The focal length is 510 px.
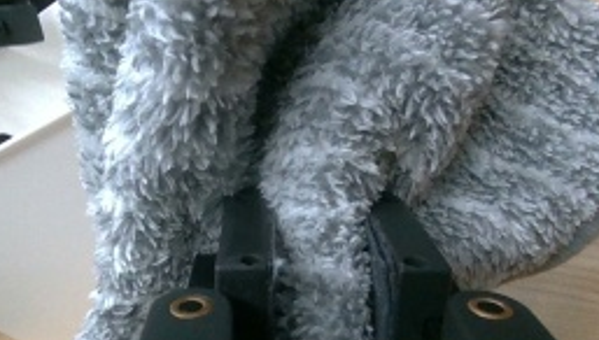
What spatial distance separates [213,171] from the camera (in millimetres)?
95

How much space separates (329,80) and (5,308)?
266 mm

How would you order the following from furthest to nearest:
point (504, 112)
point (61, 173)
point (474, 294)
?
point (61, 173)
point (504, 112)
point (474, 294)

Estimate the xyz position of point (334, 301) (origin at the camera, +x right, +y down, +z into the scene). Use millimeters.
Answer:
(6, 23, 88)

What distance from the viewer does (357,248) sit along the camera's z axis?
0.300 ft

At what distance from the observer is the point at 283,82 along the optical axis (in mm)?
106

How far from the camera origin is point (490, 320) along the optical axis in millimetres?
71

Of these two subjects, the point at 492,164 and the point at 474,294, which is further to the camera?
the point at 492,164

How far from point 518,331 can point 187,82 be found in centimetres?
6.3

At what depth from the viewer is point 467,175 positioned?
0.120 m

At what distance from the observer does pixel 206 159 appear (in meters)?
0.092

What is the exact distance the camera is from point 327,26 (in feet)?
0.337

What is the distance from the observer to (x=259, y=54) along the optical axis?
0.095 m

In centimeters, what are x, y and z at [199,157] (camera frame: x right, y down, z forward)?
(-1.8, -0.2, 9.1)

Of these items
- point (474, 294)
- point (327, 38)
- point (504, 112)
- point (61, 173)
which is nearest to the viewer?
point (474, 294)

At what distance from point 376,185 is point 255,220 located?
0.95 inches

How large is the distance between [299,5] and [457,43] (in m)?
0.030

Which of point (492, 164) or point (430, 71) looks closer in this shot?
point (430, 71)

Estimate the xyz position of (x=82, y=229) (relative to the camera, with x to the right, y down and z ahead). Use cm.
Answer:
(-10.3, 2.8, 23.2)

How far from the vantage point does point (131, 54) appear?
0.285 feet

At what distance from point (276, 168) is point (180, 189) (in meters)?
0.019

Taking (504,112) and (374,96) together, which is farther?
(504,112)

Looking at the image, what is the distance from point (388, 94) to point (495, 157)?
40 mm
